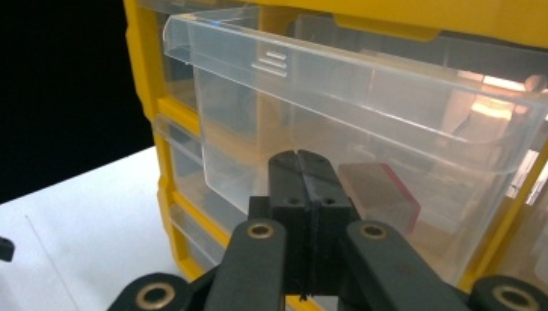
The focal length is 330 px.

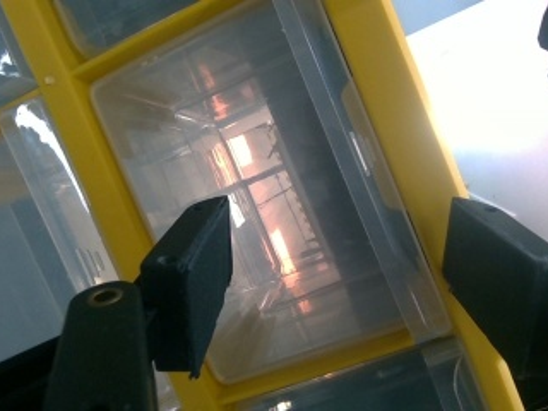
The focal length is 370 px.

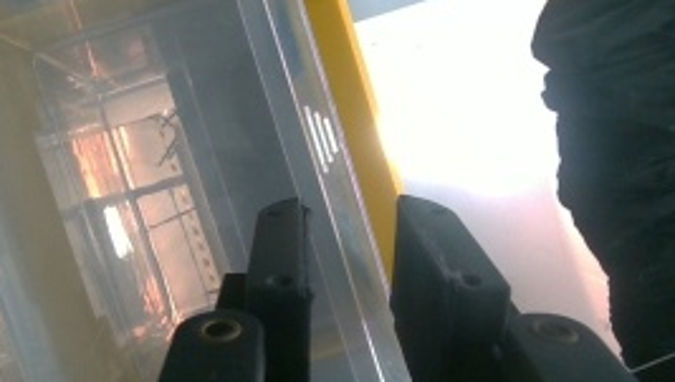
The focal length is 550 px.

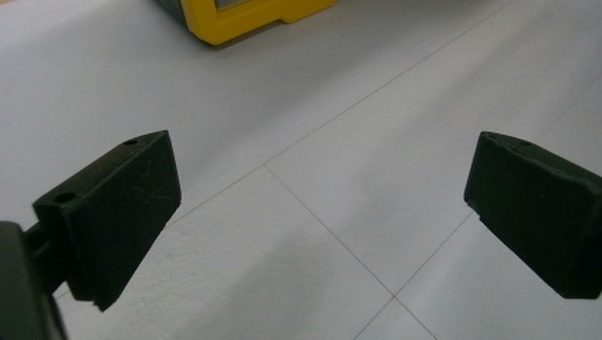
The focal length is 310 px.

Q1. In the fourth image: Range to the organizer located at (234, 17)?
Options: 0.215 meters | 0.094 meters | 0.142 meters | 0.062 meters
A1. 0.215 meters

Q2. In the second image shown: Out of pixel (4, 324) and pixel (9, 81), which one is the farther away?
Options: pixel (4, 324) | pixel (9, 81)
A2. pixel (4, 324)

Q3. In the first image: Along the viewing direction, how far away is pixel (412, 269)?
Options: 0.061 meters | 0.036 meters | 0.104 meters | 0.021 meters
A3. 0.061 meters

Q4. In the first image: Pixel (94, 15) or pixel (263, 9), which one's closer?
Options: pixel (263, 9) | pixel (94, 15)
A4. pixel (263, 9)

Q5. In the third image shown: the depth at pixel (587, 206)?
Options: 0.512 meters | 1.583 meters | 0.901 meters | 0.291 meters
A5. 1.583 meters

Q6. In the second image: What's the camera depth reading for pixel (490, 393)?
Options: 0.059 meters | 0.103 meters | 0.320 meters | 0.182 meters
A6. 0.103 meters

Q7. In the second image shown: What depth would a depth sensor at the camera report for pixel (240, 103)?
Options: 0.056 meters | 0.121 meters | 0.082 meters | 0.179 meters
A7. 0.121 meters

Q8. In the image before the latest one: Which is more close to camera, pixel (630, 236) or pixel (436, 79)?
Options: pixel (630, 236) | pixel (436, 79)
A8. pixel (630, 236)

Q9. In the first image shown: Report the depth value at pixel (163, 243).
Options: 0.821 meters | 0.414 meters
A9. 0.414 meters

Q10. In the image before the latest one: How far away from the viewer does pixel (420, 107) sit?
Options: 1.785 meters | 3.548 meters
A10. 1.785 meters

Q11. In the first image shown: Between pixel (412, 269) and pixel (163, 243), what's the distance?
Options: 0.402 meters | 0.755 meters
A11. 0.402 meters

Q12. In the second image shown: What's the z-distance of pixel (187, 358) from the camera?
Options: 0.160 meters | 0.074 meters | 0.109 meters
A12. 0.074 meters

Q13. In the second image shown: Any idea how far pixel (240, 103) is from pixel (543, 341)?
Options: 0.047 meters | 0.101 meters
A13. 0.101 meters

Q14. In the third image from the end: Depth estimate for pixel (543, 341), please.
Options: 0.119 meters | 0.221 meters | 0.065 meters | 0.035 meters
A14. 0.065 meters

